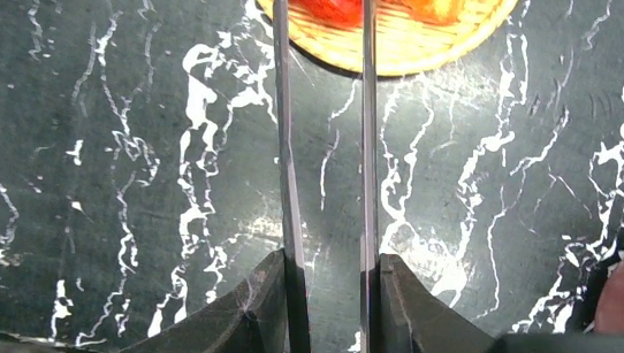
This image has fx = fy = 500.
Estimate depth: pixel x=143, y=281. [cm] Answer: 34.3 centimetres
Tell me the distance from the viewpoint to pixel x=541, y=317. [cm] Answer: 34.1 centimetres
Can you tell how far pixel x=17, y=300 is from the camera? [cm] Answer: 34.6 centimetres
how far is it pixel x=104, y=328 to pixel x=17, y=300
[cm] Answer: 5.8 centimetres
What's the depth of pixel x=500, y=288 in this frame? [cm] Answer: 33.9 centimetres
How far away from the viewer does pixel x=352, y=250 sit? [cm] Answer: 33.8 centimetres
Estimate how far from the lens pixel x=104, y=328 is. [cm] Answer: 34.8 centimetres
